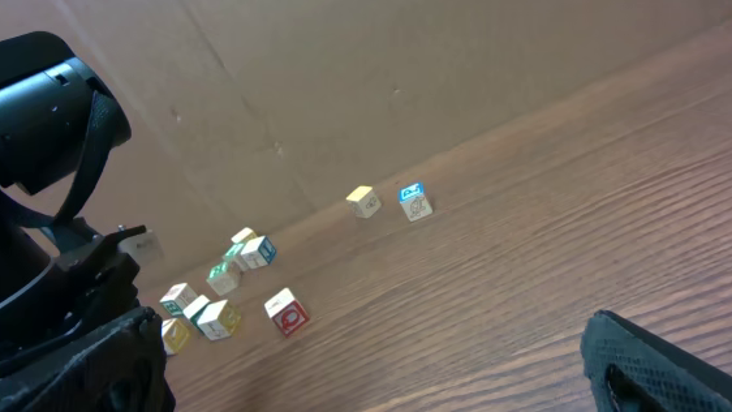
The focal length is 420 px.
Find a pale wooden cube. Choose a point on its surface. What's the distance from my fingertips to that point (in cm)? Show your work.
Where the fingertips would meet: at (382, 330), depth ≈ 9.5 cm
Pale wooden cube: at (220, 318), depth ≈ 46.8 cm
Forward = object depth − fingertip depth = 46.8 − 9.5 = 37.3 cm
Right of the fingertips ≈ -18.1 cm
Down from the fingertips ≈ 12.5 cm
Distance = √(forward² + right² + down²) = √(37.3² + (-18.1)² + 12.5²) = 43.3 cm
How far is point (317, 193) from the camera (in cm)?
65.8
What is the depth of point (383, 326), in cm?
37.3
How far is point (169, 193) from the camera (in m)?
0.651
